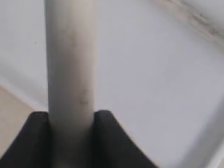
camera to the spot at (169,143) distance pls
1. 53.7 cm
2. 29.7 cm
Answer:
2. 29.7 cm
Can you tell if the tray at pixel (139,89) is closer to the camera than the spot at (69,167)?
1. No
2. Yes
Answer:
1. No
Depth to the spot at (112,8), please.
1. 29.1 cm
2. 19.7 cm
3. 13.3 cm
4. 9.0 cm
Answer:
1. 29.1 cm
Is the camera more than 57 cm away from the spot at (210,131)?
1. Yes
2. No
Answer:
2. No
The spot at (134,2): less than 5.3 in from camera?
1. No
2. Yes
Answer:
1. No
